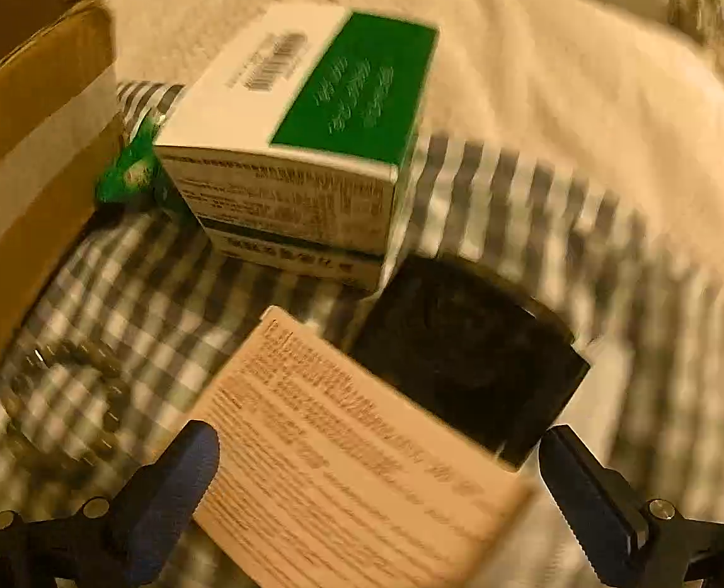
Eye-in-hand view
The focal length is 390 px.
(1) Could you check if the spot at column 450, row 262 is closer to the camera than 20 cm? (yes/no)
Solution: yes
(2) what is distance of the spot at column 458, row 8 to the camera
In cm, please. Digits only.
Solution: 24.0
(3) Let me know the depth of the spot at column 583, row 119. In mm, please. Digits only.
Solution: 208
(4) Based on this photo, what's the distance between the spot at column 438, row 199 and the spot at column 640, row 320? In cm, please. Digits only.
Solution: 10.5
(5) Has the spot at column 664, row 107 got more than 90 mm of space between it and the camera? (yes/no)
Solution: yes
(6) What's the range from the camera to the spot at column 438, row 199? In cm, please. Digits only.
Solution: 16.8
